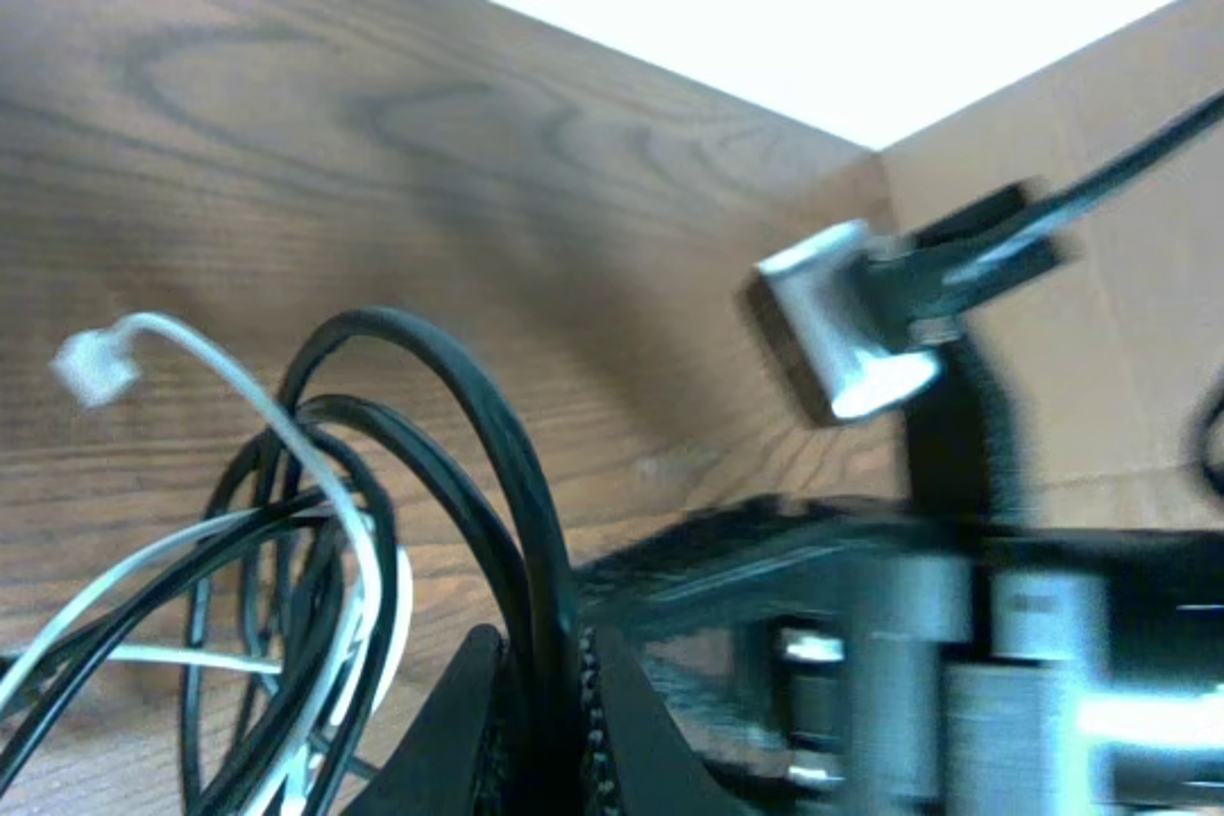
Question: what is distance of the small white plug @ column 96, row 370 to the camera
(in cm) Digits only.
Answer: 26.6

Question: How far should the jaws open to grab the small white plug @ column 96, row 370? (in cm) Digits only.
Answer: 2.4

